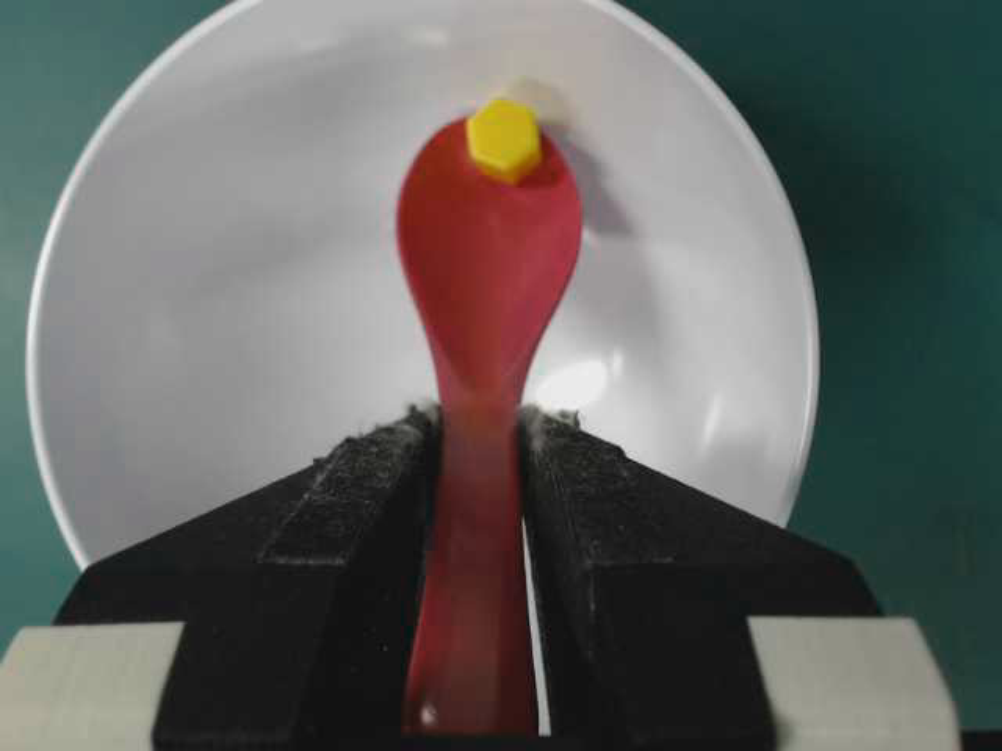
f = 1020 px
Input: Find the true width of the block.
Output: 1.5 centimetres
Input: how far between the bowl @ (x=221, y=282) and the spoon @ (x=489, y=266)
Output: 7.2 centimetres
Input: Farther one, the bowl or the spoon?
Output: the bowl
